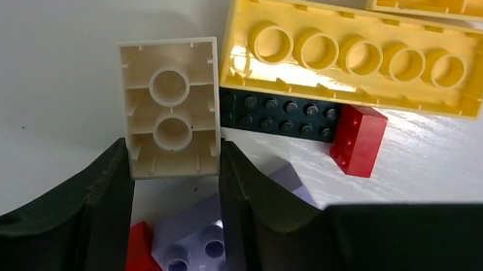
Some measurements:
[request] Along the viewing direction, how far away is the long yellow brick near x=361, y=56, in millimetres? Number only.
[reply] 130
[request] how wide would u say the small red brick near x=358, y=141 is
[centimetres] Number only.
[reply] 1.6
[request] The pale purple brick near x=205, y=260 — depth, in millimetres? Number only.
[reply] 141
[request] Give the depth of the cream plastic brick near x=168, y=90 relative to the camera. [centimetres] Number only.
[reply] 12.5
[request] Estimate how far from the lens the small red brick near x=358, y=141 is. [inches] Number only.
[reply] 5.3
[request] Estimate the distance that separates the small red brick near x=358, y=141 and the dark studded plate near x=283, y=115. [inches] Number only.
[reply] 1.1
